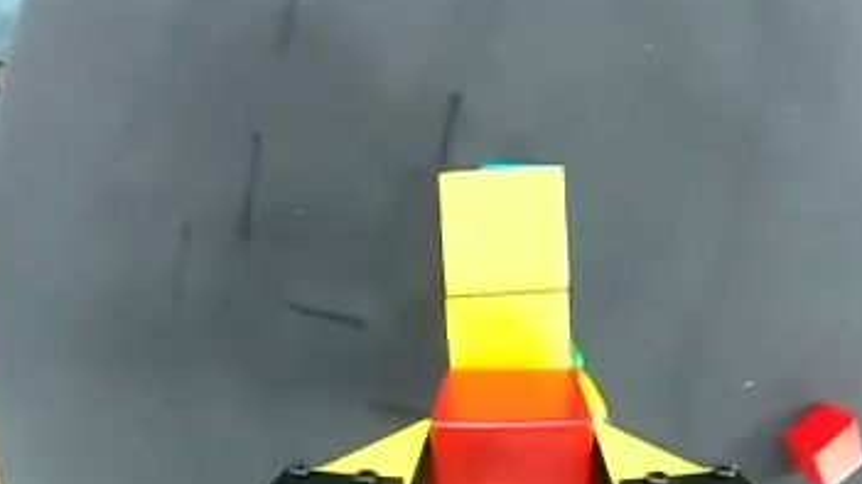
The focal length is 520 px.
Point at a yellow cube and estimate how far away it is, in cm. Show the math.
Location: (499, 214)
Edges: (500, 167), (507, 292)
Apparent span = √((507 - 500)² + (292 - 167)²) = 125 px
Real span ≈ 3.0 cm
Depth = focal length × real span / apparent span = 520 × 3.0 / 125 = 12.5 cm
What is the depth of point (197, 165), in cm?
20.6
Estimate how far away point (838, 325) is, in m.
0.223
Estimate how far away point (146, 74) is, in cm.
20.2
